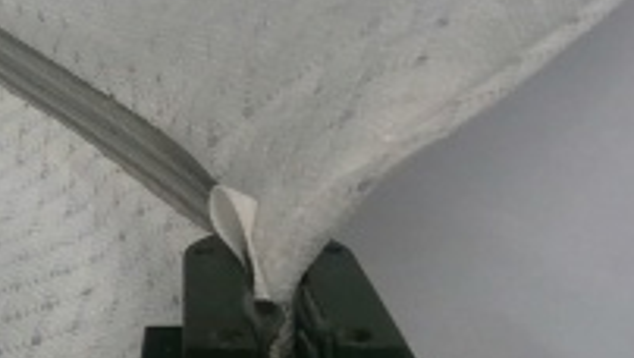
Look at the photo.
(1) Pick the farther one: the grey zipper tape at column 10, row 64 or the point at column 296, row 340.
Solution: The grey zipper tape at column 10, row 64.
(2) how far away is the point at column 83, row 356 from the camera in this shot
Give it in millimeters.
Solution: 119 mm.
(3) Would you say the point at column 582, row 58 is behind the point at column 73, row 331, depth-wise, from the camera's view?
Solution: Yep.
